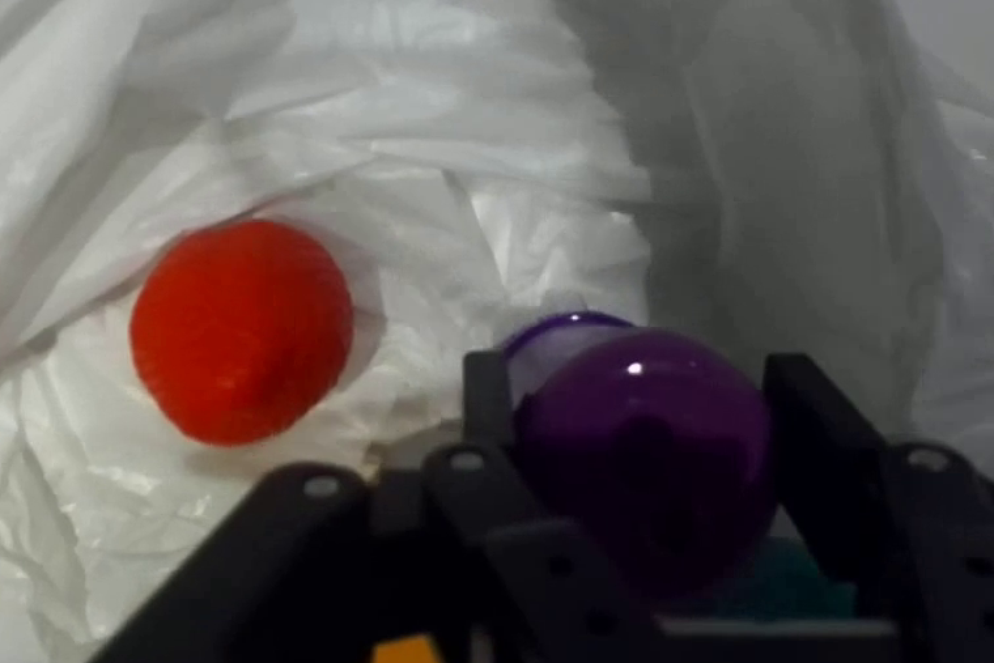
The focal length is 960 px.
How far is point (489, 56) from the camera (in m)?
0.200
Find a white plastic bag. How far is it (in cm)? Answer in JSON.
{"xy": [493, 37], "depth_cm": 19.9}
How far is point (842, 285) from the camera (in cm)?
19.1
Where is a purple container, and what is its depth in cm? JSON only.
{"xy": [638, 416], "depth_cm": 15.6}
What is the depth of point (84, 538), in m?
0.220
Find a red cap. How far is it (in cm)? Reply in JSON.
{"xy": [243, 302], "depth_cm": 18.2}
